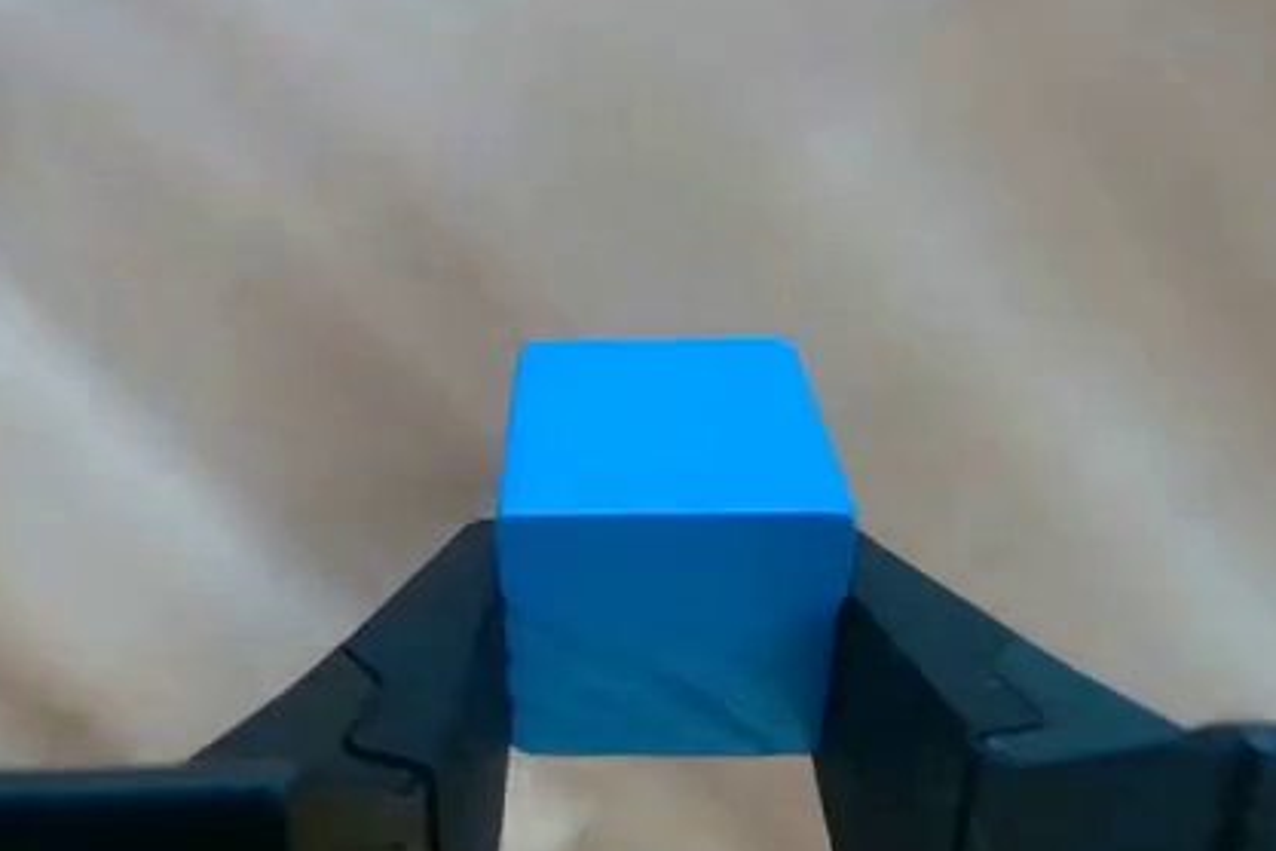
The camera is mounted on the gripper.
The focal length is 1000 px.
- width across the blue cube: 0.030 m
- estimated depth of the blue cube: 0.082 m
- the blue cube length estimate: 0.043 m
